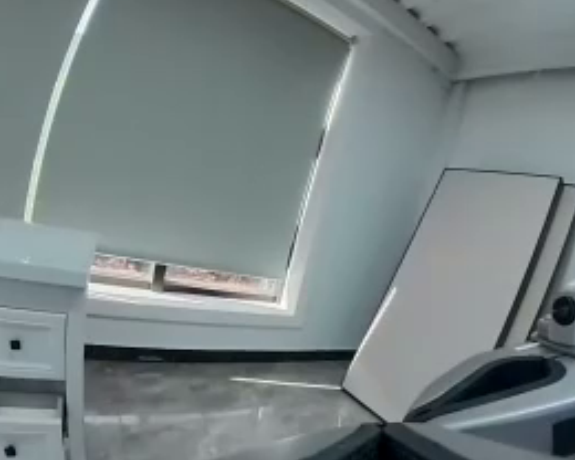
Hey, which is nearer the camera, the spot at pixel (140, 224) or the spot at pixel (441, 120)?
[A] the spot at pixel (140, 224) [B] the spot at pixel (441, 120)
A
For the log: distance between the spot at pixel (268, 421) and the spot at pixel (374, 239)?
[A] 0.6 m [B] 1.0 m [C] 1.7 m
C
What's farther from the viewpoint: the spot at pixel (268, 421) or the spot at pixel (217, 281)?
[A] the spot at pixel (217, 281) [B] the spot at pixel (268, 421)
A
